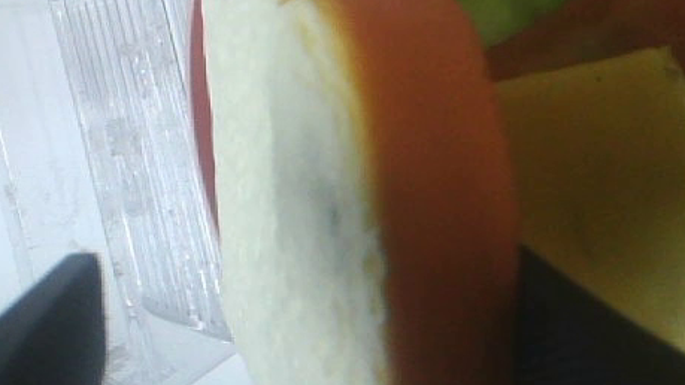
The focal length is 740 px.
Operator: Q: Based on the wrist camera image, which vertical direction must the end effector shift to point directly at the bread at pixel (366, 185)? Use a full sentence.
Robot: From the wrist cam's viewpoint, getting the tool on the bread at pixel (366, 185) means going up.
Operator: In order to align with the bread at pixel (366, 185), should the arm translate left or right? Use a full sentence.
Robot: The bread at pixel (366, 185) is positioned to the gripper's right.
